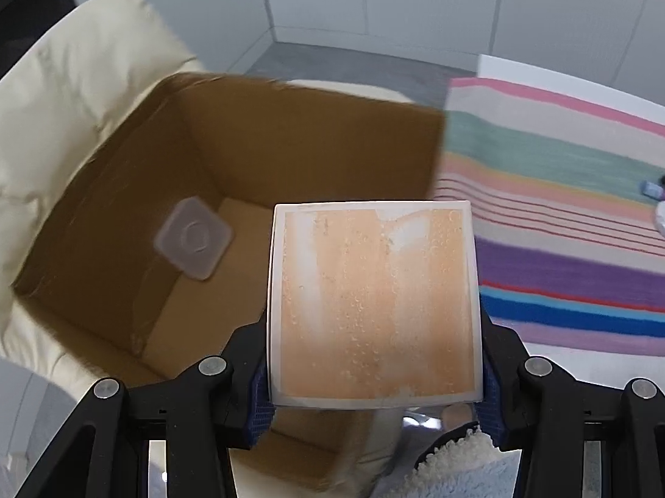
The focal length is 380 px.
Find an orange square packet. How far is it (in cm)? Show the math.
Location: (375, 300)
Endpoints: (267, 306), (479, 303)
Size in pixels = sqrt((479 - 267)**2 + (306 - 303)**2) = 212 px
Actual size ~ 5.1 cm
Distance = focal length * actual size / size in pixels = 380 * 5.1 / 212 = 9.1 cm
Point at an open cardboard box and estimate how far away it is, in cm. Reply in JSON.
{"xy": [313, 129], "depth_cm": 35.2}
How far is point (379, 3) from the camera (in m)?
1.223
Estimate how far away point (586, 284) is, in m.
0.383
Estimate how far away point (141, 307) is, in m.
0.385
